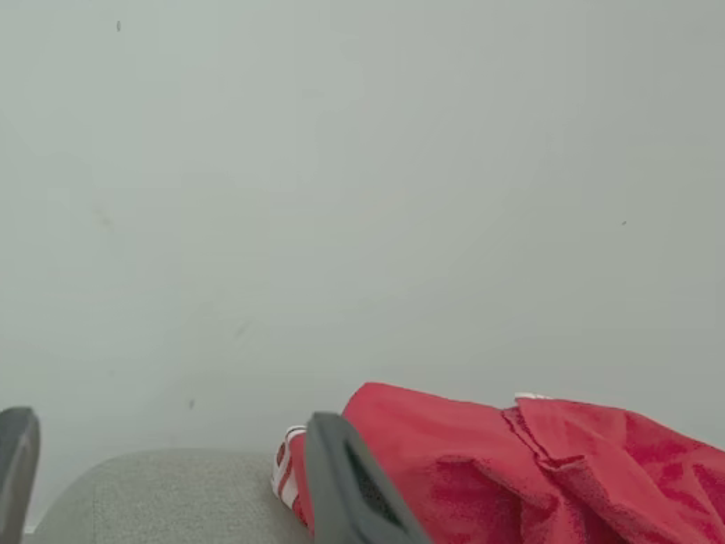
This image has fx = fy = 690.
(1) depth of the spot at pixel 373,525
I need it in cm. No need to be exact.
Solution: Approx. 8cm
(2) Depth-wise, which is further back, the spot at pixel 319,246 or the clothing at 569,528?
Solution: The spot at pixel 319,246
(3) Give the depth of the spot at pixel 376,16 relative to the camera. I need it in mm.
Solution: Approx. 660mm
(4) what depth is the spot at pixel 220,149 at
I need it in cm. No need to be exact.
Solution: Approx. 64cm
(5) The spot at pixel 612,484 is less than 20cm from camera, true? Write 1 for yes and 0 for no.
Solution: 0
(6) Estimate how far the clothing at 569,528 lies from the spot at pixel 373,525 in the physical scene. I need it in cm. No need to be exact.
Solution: Approx. 24cm
